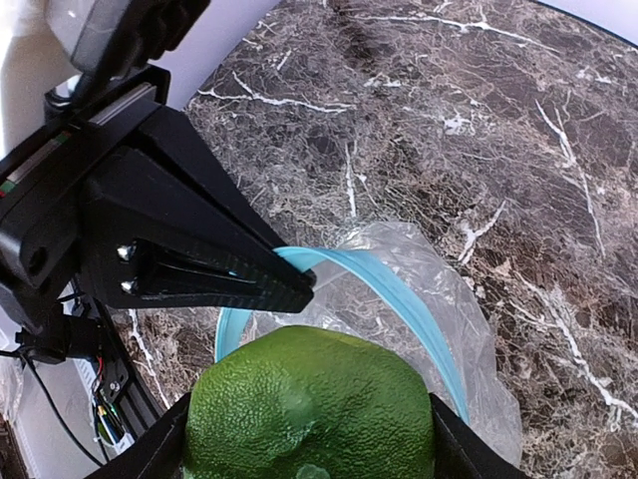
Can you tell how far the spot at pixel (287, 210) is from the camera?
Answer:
Approximately 0.362m.
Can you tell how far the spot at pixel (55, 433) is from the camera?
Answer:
Approximately 0.440m.
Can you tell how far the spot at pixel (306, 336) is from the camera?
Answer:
Approximately 0.088m.
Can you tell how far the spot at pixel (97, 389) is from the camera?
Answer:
Approximately 0.410m.
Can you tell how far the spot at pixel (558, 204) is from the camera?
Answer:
Approximately 0.248m.
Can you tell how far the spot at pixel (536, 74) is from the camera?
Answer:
Approximately 0.284m.
